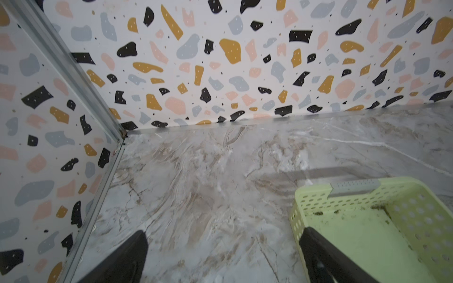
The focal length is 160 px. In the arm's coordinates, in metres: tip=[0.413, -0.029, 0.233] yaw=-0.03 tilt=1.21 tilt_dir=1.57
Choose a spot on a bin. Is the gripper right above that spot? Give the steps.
Bin: at (343, 193)
Going straight down, the gripper lands at: (231, 279)
Offset right in the picture: about 0.193 m
Offset up in the picture: about 0.099 m
Picture right, in the arm's axes = (cos(yaw), sin(yaw)) = (cos(-0.03), sin(-0.03)) = (1.000, -0.030)
Picture up, in the arm's axes = (-sin(yaw), cos(yaw)) = (0.030, 1.000)
Move = offset right * picture right + offset up * picture up = 0.193 * (1.000, -0.030) + 0.099 * (0.030, 1.000) = (0.196, 0.093) m
Goal = tip + move = (0.413, -0.029) + (0.196, 0.093) = (0.609, 0.064) m
Distance to move = sqrt(0.196^2 + 0.093^2) = 0.217 m
Lined up (within 0.02 m)? 0.217 >= 0.02, so no
